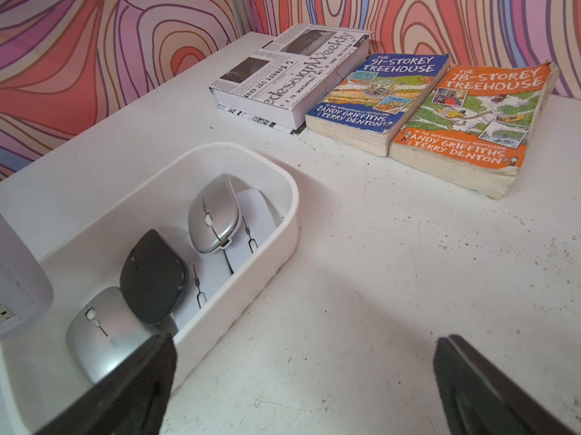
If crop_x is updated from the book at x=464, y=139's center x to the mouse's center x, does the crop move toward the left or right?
Left
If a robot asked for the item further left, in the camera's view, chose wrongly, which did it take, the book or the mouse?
The book
